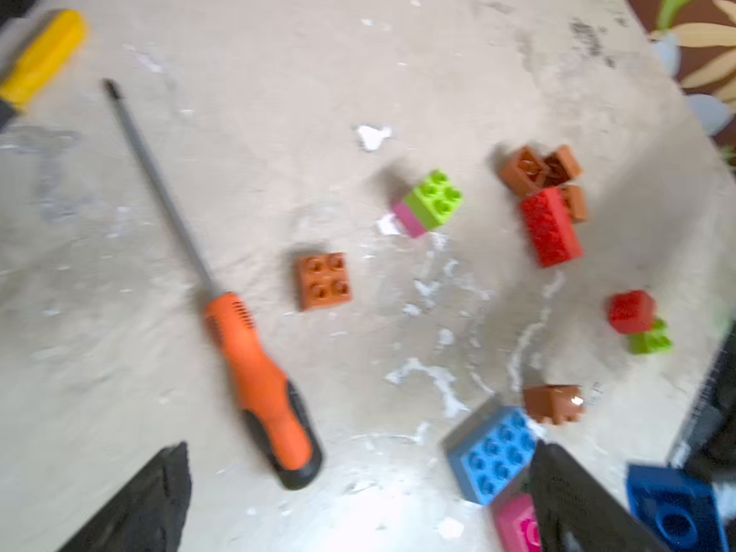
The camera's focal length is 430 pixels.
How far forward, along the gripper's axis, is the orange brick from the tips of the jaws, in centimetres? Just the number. 17.5
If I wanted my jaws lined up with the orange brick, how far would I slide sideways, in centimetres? 2.8 to the left
